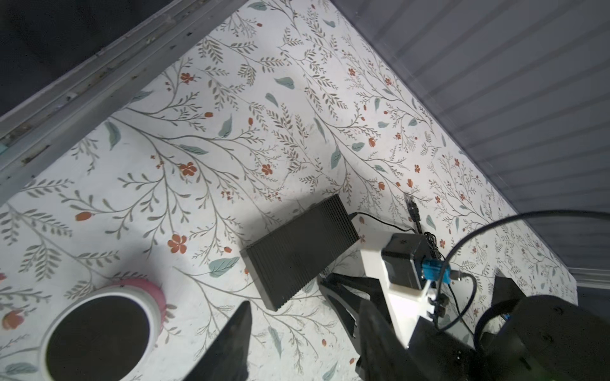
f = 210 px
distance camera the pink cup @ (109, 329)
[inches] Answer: 5.7 in.
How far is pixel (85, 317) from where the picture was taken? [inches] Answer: 5.6 in.
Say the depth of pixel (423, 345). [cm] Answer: 18.7 cm.
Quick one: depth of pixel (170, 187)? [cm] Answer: 22.8 cm.
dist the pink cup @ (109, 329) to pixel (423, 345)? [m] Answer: 0.244 m.
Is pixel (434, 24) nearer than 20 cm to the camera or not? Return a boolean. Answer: False
